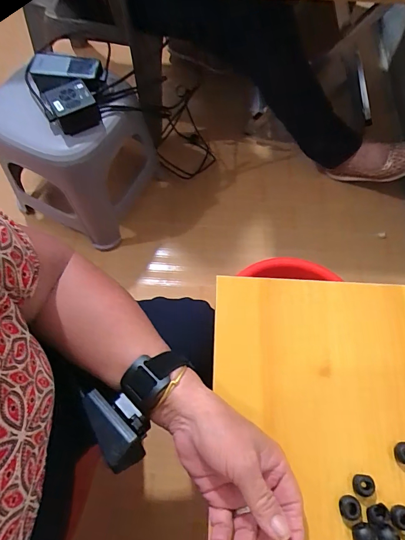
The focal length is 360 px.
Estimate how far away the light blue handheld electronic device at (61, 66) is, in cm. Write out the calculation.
Edge pixels: (31, 63), (102, 70)
True size: about 12.6 cm
Size in pixels = sqrt((102 - 31)^2 + (70 - 63)^2) = 71 px
Distance = focal length * true size / size in pixels = 360 * 12.6 / 71 = 63.9 cm
